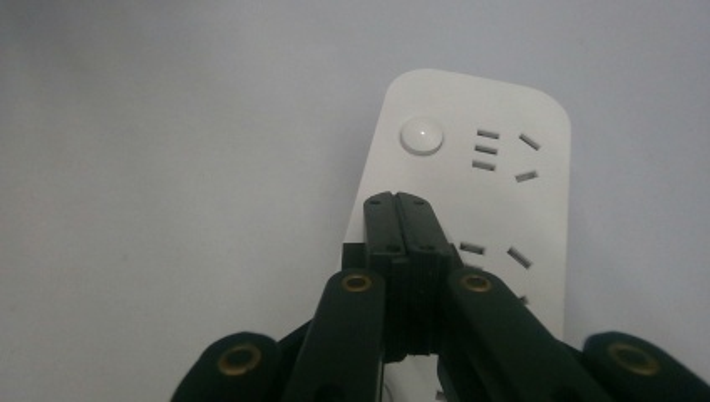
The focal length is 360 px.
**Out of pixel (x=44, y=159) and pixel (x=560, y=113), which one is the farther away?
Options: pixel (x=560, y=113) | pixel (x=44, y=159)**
pixel (x=44, y=159)

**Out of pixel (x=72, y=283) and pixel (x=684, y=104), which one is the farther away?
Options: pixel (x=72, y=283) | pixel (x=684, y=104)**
pixel (x=684, y=104)

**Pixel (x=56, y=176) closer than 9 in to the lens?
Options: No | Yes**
Yes

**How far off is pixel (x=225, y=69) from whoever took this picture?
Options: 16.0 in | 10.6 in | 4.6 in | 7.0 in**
7.0 in

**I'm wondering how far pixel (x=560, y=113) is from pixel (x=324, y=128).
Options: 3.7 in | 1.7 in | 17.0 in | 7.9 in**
3.7 in

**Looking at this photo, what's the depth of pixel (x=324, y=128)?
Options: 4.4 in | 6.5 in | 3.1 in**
6.5 in

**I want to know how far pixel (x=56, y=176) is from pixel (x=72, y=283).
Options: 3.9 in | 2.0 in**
2.0 in

